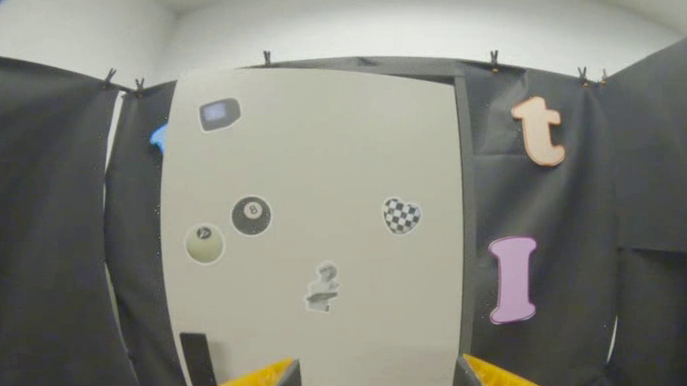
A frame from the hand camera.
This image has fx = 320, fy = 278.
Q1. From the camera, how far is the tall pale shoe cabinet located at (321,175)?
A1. 14.4 inches

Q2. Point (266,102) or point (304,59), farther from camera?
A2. Point (304,59)

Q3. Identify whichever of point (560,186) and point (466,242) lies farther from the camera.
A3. Point (560,186)

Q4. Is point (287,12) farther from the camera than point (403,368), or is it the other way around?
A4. Point (287,12)

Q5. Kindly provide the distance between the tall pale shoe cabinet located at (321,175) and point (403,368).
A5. 11.4 inches

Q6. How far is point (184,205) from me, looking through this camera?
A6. 13.6 inches

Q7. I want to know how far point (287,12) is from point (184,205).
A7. 48.8 inches

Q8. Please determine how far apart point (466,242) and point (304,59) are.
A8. 39.4 inches

